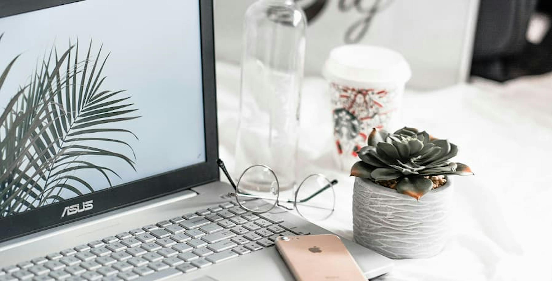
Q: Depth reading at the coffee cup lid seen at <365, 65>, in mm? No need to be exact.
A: 1158 millimeters
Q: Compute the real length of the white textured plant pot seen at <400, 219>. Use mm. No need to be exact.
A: 88 millimeters
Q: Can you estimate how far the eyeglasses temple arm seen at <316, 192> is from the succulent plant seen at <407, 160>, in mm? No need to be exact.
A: 136 millimeters
